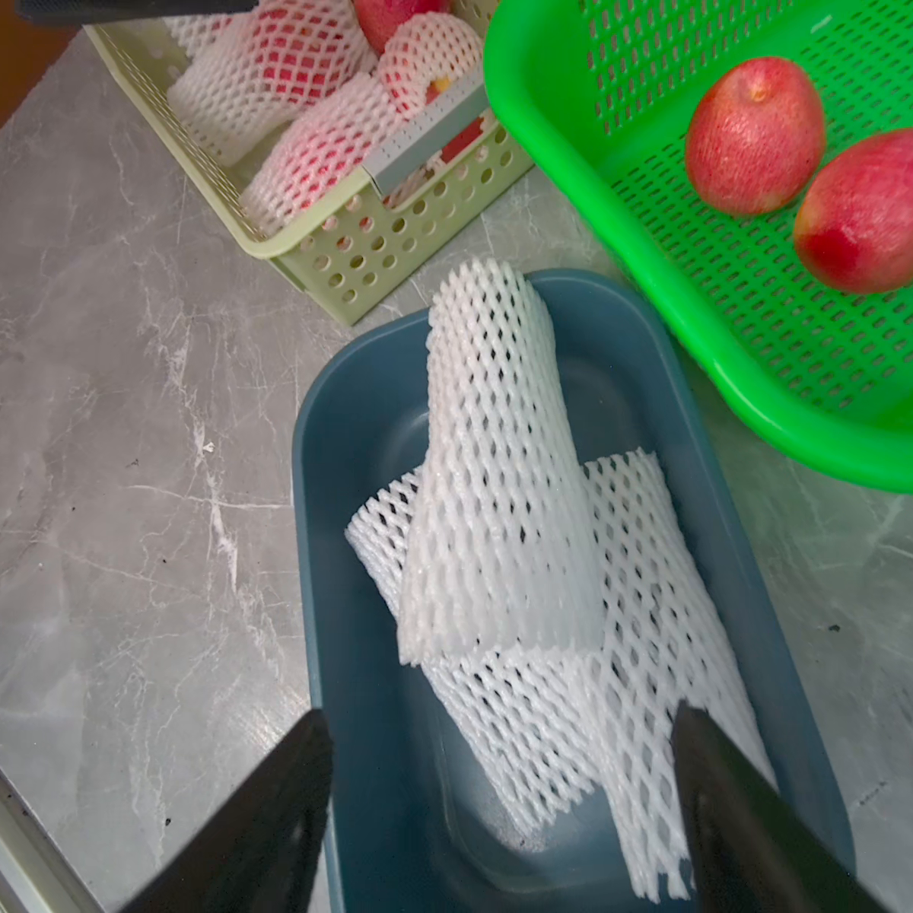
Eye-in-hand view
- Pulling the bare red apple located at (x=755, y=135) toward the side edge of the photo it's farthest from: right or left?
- Left
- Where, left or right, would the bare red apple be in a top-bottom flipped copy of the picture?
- Right
